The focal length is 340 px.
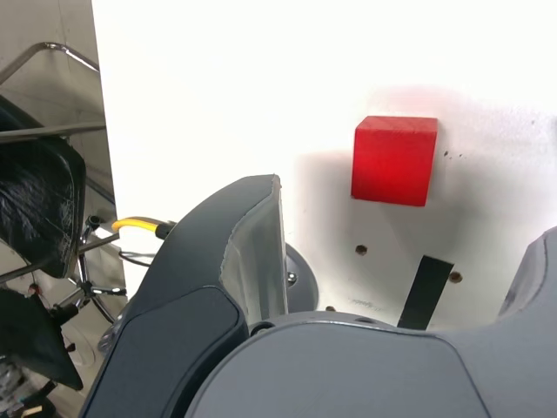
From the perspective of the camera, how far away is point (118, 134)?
29.4 centimetres

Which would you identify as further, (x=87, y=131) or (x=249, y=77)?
(x=87, y=131)

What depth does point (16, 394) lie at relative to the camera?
2650mm

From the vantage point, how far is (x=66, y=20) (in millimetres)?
1175

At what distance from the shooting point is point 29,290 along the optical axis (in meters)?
2.004

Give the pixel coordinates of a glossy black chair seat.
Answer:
(35,191)

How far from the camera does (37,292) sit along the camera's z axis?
2006mm

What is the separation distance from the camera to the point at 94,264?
172.5cm

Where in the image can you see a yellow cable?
(137, 223)

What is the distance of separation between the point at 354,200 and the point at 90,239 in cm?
157.2

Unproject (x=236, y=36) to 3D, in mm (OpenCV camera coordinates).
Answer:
(-26, -113, 220)

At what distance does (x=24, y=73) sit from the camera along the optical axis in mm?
1341

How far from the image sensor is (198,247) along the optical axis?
0.085 meters

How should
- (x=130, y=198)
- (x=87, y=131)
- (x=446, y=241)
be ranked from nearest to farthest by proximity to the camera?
(x=446, y=241) → (x=130, y=198) → (x=87, y=131)

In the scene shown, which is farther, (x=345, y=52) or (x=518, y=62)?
(x=345, y=52)

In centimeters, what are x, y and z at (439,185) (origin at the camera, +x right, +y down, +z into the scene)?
(10.2, -1.5, 20.9)

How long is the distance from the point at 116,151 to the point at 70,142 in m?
0.666

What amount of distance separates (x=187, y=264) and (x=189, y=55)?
0.665ft

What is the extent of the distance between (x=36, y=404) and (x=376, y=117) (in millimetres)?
3515
